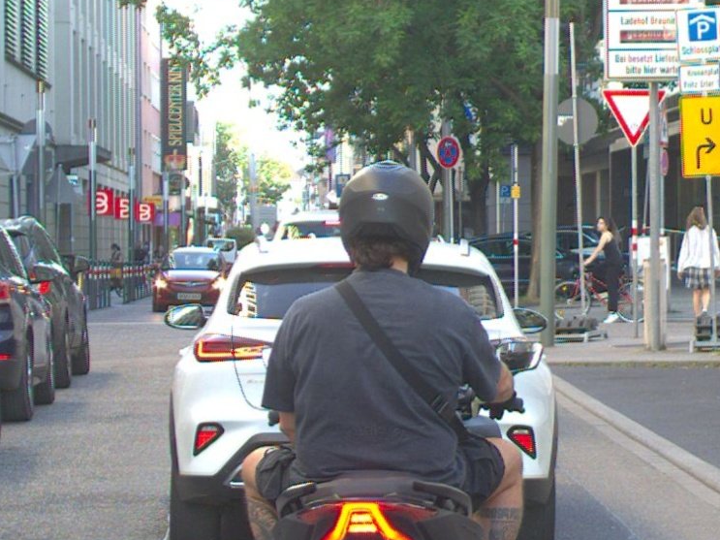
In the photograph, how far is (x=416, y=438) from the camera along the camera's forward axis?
874 centimetres

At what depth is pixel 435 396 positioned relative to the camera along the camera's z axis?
8.75m

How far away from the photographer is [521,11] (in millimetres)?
57608

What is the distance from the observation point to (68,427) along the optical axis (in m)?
25.8

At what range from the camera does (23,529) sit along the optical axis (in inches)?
669

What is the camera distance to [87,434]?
79.5 ft

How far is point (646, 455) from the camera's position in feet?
74.9
